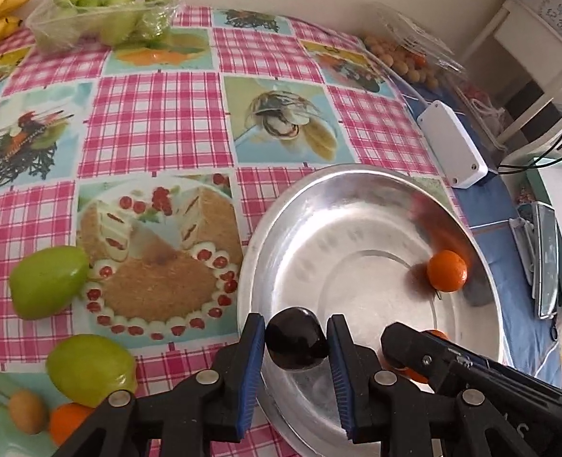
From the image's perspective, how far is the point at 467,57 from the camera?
18.37 inches

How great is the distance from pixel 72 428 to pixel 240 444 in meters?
0.096

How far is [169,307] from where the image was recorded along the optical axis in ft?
0.535

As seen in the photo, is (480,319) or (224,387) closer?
(224,387)

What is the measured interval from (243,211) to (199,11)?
1.112 ft

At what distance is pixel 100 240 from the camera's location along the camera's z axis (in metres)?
0.166

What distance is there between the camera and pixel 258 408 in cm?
15.0

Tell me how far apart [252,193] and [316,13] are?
38.5 cm

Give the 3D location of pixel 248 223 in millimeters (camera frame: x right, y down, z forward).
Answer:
(-23, -4, 206)

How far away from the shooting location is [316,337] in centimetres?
11.3

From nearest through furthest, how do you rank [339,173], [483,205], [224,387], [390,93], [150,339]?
1. [224,387]
2. [150,339]
3. [339,173]
4. [483,205]
5. [390,93]

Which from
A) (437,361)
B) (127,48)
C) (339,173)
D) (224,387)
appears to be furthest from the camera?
(127,48)

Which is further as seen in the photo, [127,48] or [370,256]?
[127,48]

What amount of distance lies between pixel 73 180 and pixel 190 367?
0.507ft

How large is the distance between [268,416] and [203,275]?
3.70 inches

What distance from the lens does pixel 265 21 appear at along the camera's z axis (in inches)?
14.09

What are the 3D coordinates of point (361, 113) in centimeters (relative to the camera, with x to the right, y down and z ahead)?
(9.2, -13.5, 31.4)

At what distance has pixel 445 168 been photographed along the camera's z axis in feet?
1.058

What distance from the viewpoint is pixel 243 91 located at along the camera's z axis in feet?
0.873

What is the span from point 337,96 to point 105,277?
295 millimetres

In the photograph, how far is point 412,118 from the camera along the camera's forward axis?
0.353m

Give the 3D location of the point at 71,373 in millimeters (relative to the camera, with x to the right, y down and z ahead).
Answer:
(-103, 68, 103)

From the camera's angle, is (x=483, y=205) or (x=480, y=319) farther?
(x=483, y=205)
